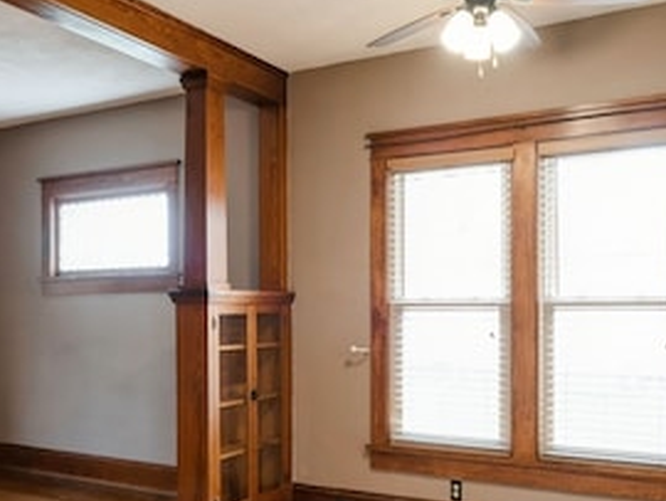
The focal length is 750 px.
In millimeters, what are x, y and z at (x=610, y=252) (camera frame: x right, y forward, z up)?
(1450, 3935, -28)

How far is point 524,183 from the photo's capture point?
13.7 feet

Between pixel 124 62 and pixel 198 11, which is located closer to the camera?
pixel 198 11

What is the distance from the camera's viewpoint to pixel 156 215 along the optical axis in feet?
18.5

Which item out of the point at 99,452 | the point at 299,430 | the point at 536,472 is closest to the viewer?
the point at 536,472

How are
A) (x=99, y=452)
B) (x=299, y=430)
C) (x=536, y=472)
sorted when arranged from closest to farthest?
(x=536, y=472), (x=299, y=430), (x=99, y=452)

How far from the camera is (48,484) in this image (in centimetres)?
560

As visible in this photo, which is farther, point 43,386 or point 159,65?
point 43,386

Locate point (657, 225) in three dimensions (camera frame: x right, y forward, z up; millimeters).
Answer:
(1648, 3840, 110)

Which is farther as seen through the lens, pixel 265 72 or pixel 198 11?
pixel 265 72

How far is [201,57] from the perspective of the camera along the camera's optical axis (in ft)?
14.1

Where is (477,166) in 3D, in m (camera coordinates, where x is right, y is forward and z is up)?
(0.82, 4.35, 0.46)

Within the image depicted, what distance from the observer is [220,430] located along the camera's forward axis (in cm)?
423

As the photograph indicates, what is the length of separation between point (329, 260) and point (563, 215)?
4.78ft

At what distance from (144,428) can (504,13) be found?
390 centimetres

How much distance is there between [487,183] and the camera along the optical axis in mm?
4322

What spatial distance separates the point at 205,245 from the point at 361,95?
1.37m

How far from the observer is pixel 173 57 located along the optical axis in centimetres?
413

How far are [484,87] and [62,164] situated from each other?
3.49 meters

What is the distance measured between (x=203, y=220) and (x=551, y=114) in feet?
6.50

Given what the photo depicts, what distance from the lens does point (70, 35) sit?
4.40 m

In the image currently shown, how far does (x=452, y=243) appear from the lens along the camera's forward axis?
4410mm

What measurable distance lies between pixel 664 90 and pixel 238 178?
267 cm
